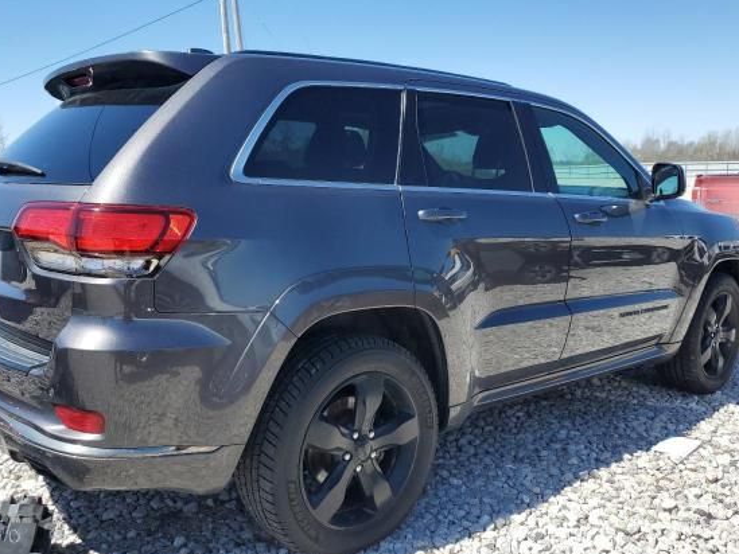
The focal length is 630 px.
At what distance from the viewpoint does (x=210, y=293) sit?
1.86 metres

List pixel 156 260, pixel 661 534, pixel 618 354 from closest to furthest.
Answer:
pixel 156 260 → pixel 661 534 → pixel 618 354

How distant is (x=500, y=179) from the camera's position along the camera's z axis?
2.91 meters

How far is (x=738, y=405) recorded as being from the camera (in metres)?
4.18

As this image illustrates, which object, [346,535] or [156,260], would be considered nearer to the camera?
[156,260]

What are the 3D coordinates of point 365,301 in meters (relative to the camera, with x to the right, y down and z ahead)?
(-0.01, 0.09, 2.21)

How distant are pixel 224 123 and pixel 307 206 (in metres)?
0.38

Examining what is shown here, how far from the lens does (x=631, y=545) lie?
2.52 meters

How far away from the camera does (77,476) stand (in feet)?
6.12

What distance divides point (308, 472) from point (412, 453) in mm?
435

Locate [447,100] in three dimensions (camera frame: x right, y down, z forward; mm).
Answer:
(342, -777, 2793)

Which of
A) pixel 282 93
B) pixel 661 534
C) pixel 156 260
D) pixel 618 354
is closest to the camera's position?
pixel 156 260

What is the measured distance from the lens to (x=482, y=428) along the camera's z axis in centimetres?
365

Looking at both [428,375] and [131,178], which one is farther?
[428,375]

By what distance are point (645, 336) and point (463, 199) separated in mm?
1782

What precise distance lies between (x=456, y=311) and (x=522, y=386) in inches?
28.8

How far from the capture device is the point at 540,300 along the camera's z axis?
2.95 meters

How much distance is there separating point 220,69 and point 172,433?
1196 millimetres

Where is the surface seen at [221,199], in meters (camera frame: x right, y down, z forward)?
(-0.45, -0.24, 1.92)

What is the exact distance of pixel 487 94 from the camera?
3.01 metres

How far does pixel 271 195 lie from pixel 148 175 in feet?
1.25

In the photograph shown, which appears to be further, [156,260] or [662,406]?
[662,406]

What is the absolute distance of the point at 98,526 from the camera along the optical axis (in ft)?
8.31
